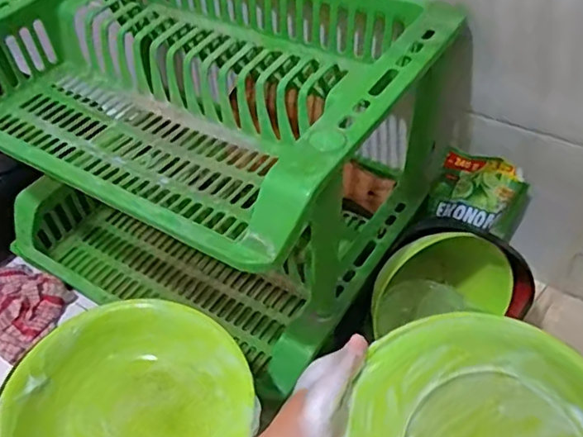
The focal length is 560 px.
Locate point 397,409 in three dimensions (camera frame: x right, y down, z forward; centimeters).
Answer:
(7.2, 13.1, 37.6)

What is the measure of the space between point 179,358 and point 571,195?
52.6cm

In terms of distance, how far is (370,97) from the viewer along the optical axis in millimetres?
485

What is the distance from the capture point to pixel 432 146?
0.697 meters

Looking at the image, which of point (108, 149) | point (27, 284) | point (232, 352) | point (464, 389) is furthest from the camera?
point (27, 284)

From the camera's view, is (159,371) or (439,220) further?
(439,220)

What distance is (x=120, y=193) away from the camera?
48.4 cm

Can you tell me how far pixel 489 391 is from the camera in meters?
0.374

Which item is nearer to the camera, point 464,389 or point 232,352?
point 464,389

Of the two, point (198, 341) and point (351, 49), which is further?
point (351, 49)

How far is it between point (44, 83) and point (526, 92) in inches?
22.05

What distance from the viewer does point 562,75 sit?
586mm

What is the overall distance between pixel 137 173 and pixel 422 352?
1.101 feet

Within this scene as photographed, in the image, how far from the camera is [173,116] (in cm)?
63.9

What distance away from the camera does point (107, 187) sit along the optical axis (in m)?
0.491

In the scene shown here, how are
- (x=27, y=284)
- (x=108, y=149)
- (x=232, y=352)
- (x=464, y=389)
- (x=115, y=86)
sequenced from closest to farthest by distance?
1. (x=464, y=389)
2. (x=232, y=352)
3. (x=108, y=149)
4. (x=115, y=86)
5. (x=27, y=284)

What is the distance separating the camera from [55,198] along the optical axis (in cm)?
77.7

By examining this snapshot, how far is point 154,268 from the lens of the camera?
0.788 metres

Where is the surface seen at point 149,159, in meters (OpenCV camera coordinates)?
(-0.151, -0.062, 0.590)

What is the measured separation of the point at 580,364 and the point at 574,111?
0.303 m

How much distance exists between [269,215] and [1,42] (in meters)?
0.420

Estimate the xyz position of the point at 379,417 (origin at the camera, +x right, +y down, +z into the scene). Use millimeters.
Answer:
(61, 138, 379)

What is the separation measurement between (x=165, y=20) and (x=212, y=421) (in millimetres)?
462
